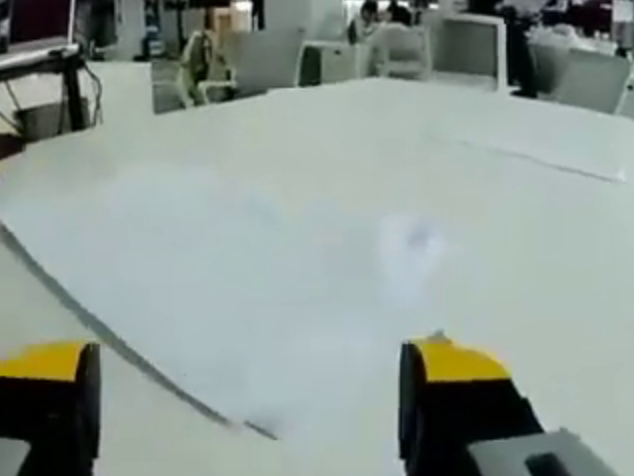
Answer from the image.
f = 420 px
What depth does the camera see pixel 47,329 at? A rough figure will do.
20 cm
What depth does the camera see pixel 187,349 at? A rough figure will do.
20 cm
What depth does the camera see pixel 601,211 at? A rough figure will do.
35 cm
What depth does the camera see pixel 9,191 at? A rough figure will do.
37 cm
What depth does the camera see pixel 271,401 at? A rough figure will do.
17 cm
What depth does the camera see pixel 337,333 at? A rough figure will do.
22 cm
